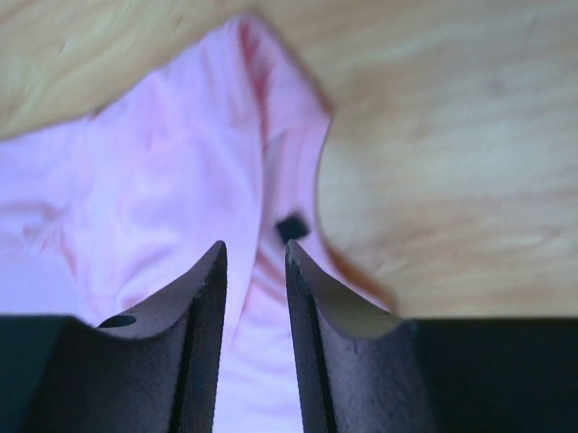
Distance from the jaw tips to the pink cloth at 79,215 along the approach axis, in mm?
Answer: 100 mm.
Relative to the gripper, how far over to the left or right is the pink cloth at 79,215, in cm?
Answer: 13.9 cm to the left.
